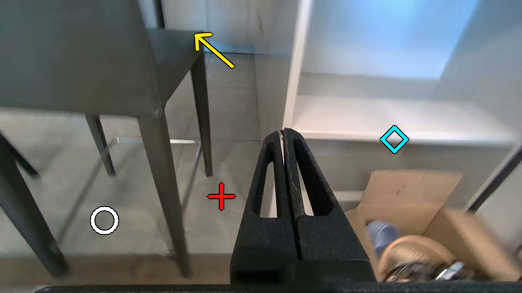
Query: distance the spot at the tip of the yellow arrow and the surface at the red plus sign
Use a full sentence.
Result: The 3D distance between the spot at the tip of the yellow arrow and the surface at the red plus sign comes to 59.0cm.
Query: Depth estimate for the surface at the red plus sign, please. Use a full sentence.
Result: Looking through the camera, the surface at the red plus sign is about 102.8cm away.
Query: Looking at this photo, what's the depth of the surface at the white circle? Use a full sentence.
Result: The distance between the lens and the surface at the white circle is 90.2cm.
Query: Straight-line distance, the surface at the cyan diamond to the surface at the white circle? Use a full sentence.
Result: The vector from the surface at the cyan diamond to the surface at the white circle has a length of 94.5cm.
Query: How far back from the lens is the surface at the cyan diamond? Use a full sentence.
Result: The camera sees the surface at the cyan diamond at a depth of 59.6cm.
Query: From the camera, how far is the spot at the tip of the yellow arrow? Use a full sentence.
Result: The z-distance from the camera to the spot at the tip of the yellow arrow is 72.7cm.
